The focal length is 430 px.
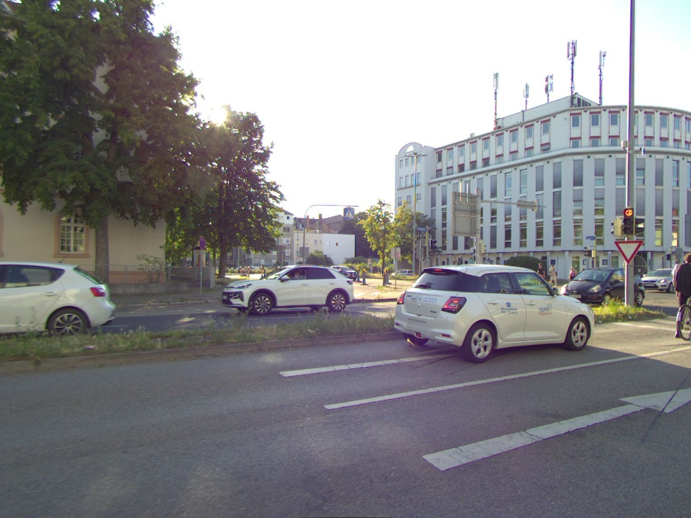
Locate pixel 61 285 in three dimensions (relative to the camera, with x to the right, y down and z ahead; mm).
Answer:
(-5121, 462, 7748)

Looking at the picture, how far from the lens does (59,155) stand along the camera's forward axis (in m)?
17.2

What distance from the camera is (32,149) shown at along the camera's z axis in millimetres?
17612

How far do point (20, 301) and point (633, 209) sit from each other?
201ft

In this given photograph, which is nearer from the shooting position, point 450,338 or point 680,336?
point 450,338

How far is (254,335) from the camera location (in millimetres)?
7396

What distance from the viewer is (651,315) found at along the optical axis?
12439 millimetres

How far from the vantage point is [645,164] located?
171ft

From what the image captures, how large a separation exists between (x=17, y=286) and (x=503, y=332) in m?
8.67

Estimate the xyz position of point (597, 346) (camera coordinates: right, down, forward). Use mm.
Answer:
(4578, 1533, 7635)

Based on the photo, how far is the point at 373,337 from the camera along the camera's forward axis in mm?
8187

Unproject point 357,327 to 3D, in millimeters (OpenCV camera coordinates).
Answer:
(234, 1291, 8327)

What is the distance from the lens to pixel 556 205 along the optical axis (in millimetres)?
54384

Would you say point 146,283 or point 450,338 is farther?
point 146,283

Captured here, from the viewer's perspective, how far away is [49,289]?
7.62 meters

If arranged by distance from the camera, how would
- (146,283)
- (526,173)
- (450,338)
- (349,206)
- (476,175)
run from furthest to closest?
1. (476,175)
2. (526,173)
3. (349,206)
4. (146,283)
5. (450,338)

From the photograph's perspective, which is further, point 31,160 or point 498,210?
point 498,210

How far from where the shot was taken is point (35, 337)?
6566 mm

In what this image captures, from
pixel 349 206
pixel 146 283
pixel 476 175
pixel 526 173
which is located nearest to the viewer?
pixel 146 283

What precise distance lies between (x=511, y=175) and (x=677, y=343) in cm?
5609

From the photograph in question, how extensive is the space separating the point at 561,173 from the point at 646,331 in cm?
5059

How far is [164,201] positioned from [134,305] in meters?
12.3

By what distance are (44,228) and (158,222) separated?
17.3ft
